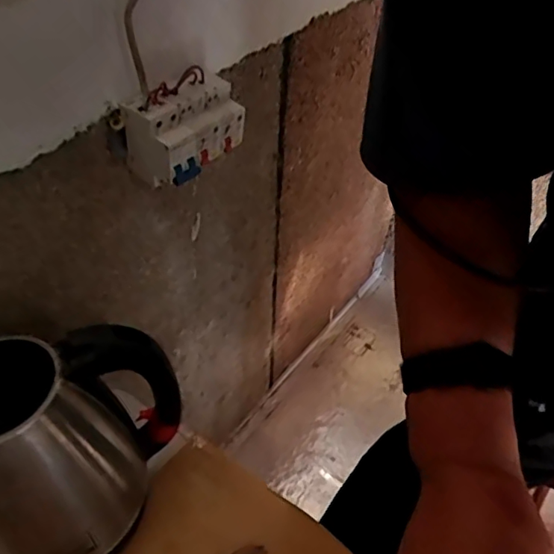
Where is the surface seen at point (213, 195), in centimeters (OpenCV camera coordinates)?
(-8.2, -10.5, 67.8)

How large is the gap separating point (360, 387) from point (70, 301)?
849 millimetres

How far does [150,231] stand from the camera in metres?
0.622

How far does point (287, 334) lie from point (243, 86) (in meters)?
0.653

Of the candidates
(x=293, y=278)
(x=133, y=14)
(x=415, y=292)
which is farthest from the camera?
(x=293, y=278)

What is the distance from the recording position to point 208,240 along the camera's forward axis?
730 mm

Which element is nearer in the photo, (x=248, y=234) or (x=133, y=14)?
(x=133, y=14)

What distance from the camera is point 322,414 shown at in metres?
1.234

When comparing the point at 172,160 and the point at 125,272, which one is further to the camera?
the point at 125,272

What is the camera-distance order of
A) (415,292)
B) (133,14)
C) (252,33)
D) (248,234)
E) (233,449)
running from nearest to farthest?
(415,292), (133,14), (252,33), (248,234), (233,449)

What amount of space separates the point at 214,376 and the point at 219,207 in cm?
36.5

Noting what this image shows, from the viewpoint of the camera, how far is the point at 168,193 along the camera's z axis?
0.606m

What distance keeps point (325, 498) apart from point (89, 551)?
776 mm

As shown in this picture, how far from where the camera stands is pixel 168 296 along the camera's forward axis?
71.9cm

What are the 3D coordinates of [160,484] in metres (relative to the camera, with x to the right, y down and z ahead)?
(-0.116, 0.208, 0.528)

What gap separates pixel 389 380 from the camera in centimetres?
126.9

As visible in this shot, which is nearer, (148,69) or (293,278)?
(148,69)

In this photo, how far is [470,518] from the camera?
10.93 inches

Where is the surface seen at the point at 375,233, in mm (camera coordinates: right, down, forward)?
(243, -107, 1296)

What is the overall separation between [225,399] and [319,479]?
0.303m

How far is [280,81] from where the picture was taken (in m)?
0.671

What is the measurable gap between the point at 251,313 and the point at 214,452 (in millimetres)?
417

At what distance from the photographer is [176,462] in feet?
1.777
